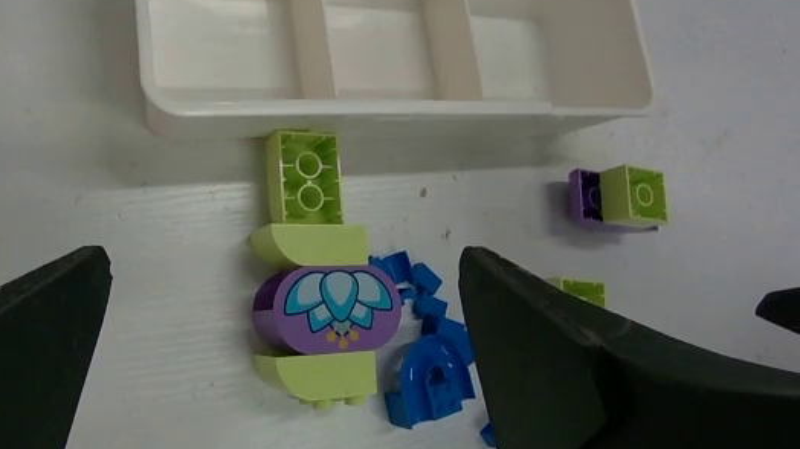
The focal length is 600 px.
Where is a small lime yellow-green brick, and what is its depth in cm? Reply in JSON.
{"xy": [319, 382], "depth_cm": 25.7}
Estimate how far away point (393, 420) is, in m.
0.29
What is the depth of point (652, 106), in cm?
33.1
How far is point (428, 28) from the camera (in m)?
0.35
